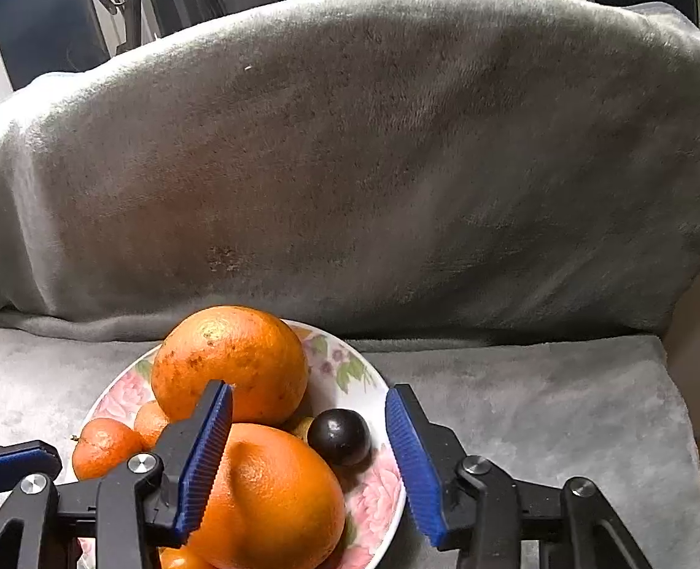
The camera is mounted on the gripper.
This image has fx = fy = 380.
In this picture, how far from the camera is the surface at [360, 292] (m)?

Around 0.211 m.

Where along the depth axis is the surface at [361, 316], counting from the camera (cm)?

Looks like 22.2 cm.

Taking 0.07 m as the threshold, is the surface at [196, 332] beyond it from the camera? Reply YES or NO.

YES

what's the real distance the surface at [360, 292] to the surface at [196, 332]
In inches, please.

Roughly 3.8 in.

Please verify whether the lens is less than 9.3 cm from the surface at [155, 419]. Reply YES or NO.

NO

